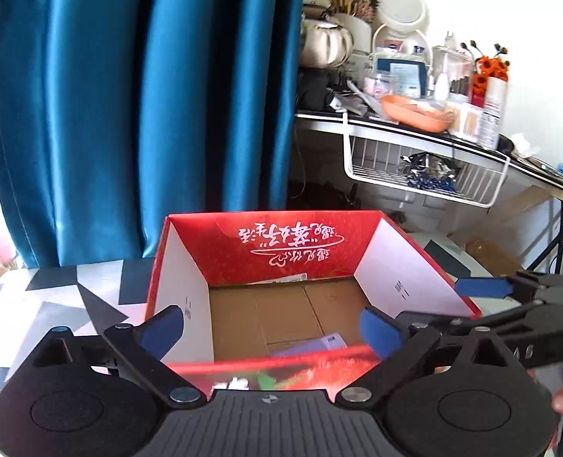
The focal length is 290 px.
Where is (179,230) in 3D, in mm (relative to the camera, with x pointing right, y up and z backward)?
(-123, -2, -336)

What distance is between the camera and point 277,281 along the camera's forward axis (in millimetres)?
403

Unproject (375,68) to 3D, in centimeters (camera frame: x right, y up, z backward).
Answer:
(22.5, 38.0, -59.2)

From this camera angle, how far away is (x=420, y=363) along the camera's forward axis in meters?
0.071

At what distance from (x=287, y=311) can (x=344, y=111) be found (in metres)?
0.333

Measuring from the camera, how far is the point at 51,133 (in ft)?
0.842

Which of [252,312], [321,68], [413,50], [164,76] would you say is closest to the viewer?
[164,76]

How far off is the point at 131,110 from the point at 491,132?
0.600 metres

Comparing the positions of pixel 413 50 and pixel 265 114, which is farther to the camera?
pixel 413 50

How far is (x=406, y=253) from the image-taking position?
1.090 feet

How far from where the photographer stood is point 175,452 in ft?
0.126

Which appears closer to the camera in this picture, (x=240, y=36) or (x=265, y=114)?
(x=240, y=36)

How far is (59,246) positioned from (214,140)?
0.307 m

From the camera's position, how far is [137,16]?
0.803 ft

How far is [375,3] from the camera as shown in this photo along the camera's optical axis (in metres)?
0.613

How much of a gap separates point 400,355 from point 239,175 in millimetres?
387

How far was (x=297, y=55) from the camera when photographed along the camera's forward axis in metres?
0.385
